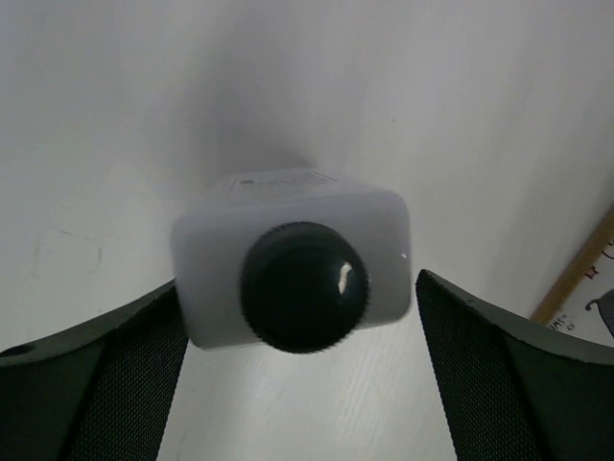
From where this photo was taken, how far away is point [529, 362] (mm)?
Approx. 72 mm.
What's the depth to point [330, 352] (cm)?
Approx. 28.7 cm.
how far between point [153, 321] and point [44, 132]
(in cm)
Approx. 21.7 cm.
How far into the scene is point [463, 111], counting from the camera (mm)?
Approx. 280 mm.
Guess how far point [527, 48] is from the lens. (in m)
Approx. 0.281 m.
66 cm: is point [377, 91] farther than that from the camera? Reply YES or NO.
NO.
